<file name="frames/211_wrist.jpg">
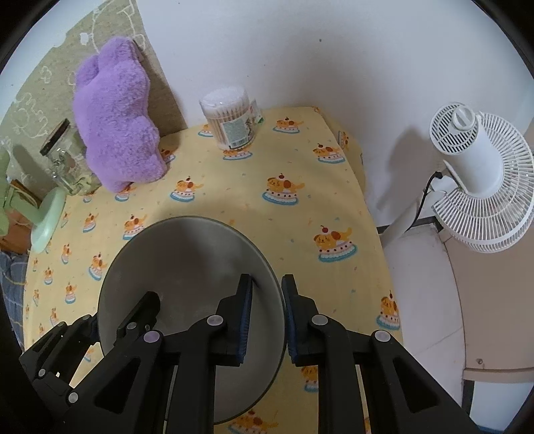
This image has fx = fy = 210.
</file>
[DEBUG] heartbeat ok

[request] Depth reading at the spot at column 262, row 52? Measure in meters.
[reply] 0.206 meters
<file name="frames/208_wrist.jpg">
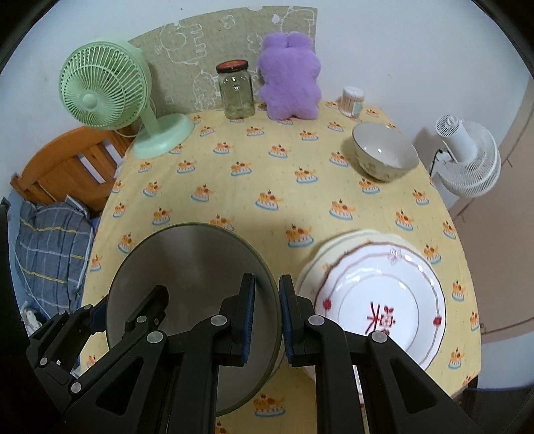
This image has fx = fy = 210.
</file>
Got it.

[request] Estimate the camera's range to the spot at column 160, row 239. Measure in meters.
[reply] 0.135 meters
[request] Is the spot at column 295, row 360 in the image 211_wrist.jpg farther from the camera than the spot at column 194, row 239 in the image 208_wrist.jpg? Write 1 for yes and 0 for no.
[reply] 0
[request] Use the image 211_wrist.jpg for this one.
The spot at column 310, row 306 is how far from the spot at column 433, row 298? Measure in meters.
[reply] 1.084 meters
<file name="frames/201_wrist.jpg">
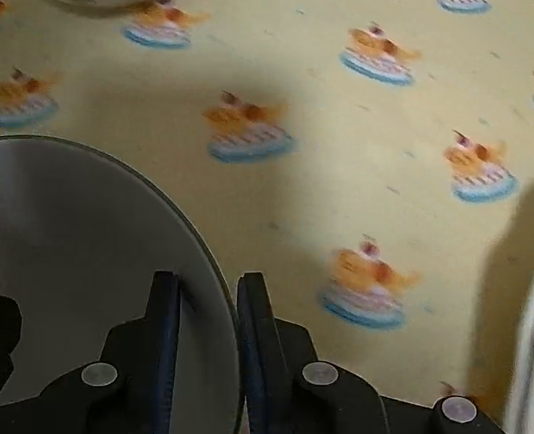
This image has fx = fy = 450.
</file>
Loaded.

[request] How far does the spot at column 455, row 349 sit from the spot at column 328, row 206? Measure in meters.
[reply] 0.086 meters
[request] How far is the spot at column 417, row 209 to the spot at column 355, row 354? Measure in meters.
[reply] 0.069 meters
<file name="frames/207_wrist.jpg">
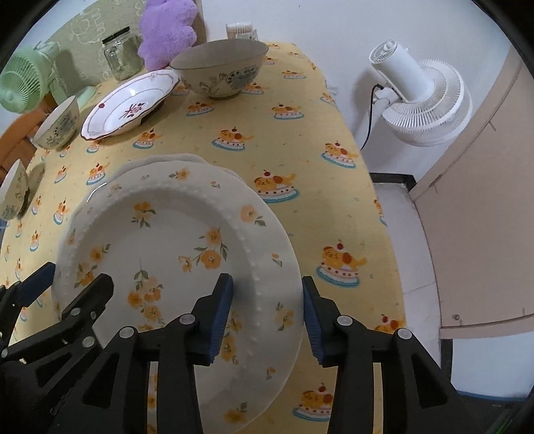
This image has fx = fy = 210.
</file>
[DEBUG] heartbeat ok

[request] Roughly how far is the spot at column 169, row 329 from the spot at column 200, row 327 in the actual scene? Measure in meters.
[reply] 0.013 meters
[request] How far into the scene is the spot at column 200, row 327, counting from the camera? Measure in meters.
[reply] 0.072 meters
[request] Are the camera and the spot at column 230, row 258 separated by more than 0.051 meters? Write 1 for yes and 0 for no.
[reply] 1
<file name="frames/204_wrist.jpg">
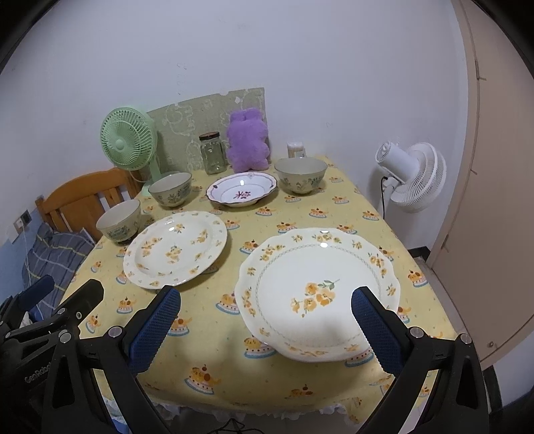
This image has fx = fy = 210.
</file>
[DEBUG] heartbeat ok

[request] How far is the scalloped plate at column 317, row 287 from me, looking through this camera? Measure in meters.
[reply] 0.272 meters
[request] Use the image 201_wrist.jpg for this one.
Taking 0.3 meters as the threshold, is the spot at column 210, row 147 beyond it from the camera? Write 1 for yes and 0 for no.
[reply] 0
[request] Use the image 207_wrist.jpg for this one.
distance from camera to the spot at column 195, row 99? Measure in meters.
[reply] 0.243 meters
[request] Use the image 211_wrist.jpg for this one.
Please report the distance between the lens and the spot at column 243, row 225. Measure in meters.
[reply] 0.203 meters
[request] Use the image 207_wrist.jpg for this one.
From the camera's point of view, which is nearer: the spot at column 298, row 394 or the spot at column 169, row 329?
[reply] The spot at column 169, row 329
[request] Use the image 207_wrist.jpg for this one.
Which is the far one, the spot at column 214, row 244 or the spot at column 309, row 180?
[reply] The spot at column 309, row 180
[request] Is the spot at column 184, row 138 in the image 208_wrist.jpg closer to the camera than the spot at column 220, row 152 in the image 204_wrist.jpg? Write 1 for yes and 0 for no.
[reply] 1
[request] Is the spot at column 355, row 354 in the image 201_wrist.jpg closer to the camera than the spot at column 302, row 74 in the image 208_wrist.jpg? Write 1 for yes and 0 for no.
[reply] 1
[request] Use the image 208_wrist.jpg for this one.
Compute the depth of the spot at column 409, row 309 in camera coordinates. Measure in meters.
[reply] 0.198 meters
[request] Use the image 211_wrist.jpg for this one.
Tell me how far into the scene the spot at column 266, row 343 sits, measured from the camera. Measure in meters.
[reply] 0.103 meters
